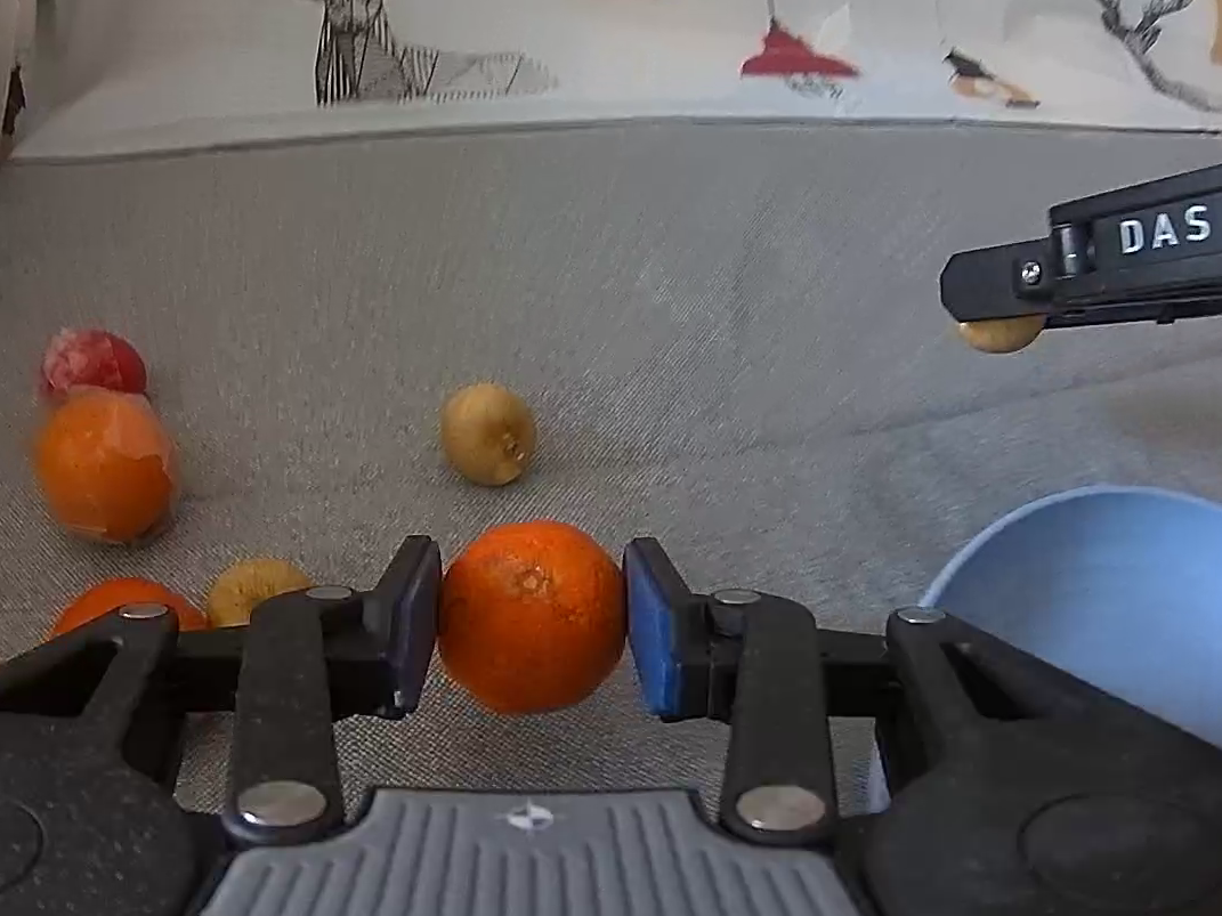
<question>gripper aperture needed for the small brown fruit at (487, 422)? Reply in plain English.</question>
<answer>The small brown fruit at (487, 422) is approximately 25 mm in width.</answer>
<question>Kindly provide the distance between the blue plate at (1172, 602) and the small brown fruit at (487, 422). Reply in plain English.</question>
<answer>Taking depth into account, the blue plate at (1172, 602) and the small brown fruit at (487, 422) are 209 mm apart.</answer>
<question>Looking at this photo, what's the depth of the blue plate at (1172, 602)? Reply in plain English.</question>
<answer>The z-distance from the camera to the blue plate at (1172, 602) is 192 mm.</answer>
<question>Please report the distance between the lens and the red fruit at (81, 356). Reply in plain English.</question>
<answer>Along the camera's viewing axis, the red fruit at (81, 356) is 219 mm out.</answer>
